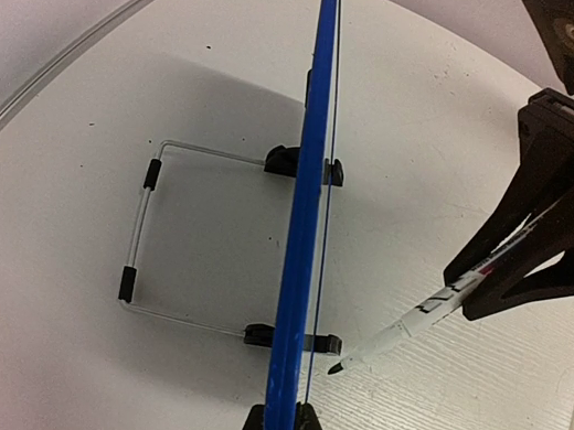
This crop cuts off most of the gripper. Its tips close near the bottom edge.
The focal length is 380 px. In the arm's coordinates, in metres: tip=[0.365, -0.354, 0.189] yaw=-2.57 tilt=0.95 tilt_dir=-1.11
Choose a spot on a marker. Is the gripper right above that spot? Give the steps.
Marker: at (447, 299)
Spot straight below the gripper: (249, 412)
Offset right in the image: about 0.066 m
Offset up in the image: about 0.040 m
Image right, in the arm's axes = (cos(yaw), sin(yaw)) = (cos(-2.57), sin(-2.57)) = (-0.841, -0.541)
Image up, in the arm's axes = (-sin(yaw), cos(yaw)) = (0.541, -0.841)
Move = offset right * image right + offset up * image up = 0.066 * (-0.841, -0.541) + 0.040 * (0.541, -0.841) = (-0.034, -0.069) m
Goal = tip + move = (0.365, -0.354) + (-0.034, -0.069) = (0.331, -0.423) m
Length of the move = sqrt((-0.034)^2 + (-0.069)^2) = 0.077 m
Lined up (within 0.02 m)? 0.077 >= 0.02, so no
